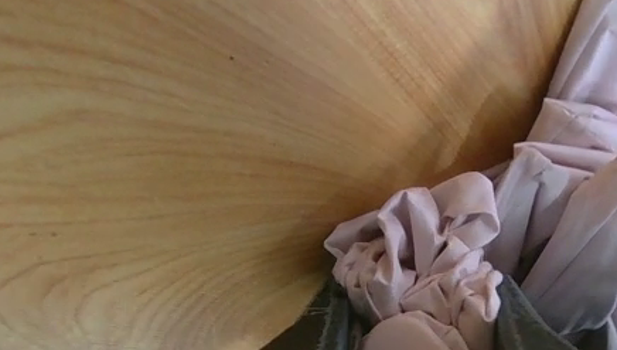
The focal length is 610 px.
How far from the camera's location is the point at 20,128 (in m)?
0.082

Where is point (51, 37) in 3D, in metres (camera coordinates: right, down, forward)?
(-0.029, -0.016, 0.079)

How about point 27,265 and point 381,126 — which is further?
point 381,126

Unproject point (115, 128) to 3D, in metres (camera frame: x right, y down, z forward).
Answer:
(-0.025, -0.006, 0.090)

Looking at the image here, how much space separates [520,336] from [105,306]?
68mm

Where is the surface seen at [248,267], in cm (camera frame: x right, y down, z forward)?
(-1.1, 1.9, 12.6)

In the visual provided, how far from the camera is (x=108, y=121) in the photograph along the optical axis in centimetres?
8.9

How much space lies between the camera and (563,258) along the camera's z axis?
145 mm

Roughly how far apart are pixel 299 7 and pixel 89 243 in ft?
0.156

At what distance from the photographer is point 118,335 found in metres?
0.112

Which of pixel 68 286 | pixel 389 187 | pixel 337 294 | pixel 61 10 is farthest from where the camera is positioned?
pixel 389 187

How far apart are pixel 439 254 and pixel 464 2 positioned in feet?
0.174

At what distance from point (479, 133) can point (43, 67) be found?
112 millimetres

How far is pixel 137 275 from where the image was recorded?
0.108 metres

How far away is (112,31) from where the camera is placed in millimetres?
83

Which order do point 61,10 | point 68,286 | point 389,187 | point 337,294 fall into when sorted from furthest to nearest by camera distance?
point 389,187 → point 337,294 → point 68,286 → point 61,10

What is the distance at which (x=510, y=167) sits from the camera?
0.153 m

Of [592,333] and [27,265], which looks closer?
[27,265]

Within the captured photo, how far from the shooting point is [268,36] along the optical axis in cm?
9.9

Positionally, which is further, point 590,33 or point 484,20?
point 590,33

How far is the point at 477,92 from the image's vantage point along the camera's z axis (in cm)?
15.0

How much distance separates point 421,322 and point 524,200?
5.7cm
